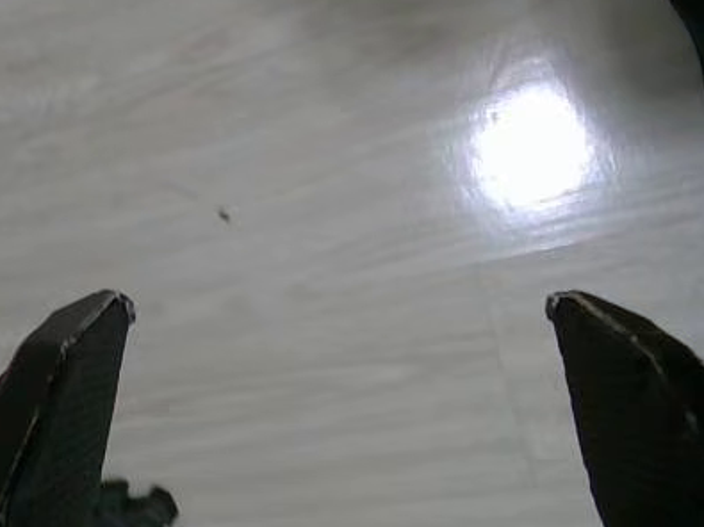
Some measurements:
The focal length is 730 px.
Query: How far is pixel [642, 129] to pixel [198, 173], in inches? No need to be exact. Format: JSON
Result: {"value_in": 12}
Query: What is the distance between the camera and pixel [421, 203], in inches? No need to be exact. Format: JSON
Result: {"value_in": 20}
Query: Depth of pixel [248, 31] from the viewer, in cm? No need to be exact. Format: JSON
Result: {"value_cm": 48}
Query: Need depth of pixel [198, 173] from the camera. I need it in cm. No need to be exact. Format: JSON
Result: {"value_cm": 53}
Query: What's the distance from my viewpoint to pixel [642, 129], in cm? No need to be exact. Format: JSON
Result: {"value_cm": 48}
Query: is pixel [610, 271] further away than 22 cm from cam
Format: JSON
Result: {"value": true}
